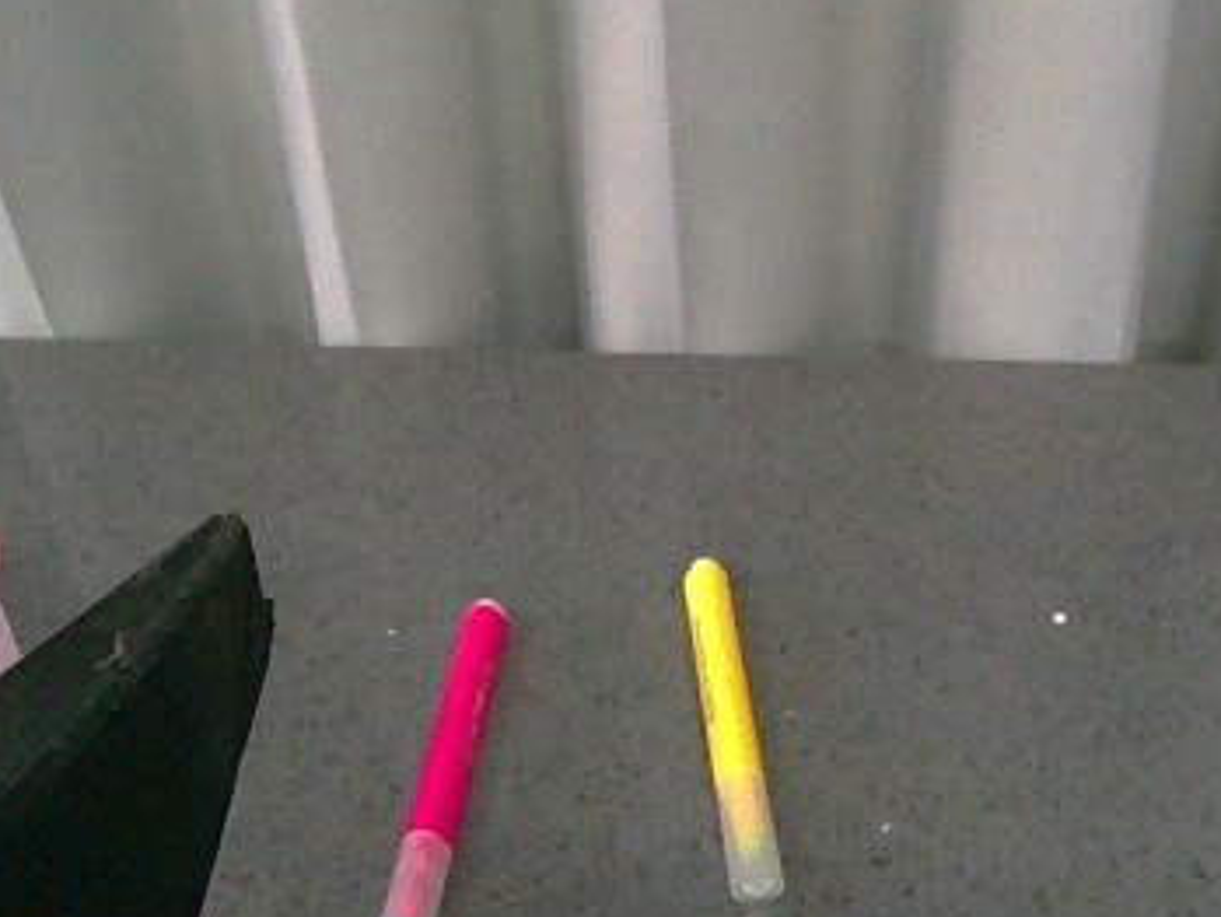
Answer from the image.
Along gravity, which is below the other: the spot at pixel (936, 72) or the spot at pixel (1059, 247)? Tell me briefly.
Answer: It's the spot at pixel (1059, 247).
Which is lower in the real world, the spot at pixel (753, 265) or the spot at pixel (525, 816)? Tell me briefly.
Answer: It's the spot at pixel (525, 816).
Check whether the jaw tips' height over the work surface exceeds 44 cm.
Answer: no
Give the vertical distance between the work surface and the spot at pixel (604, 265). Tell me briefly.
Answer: It's 4.3 cm up.
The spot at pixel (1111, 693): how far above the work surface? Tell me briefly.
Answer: It's 0.0 cm up.
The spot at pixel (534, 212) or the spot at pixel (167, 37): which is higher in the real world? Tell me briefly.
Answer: The spot at pixel (167, 37) is higher.
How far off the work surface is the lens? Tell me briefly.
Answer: The camera is at 35.5 cm.
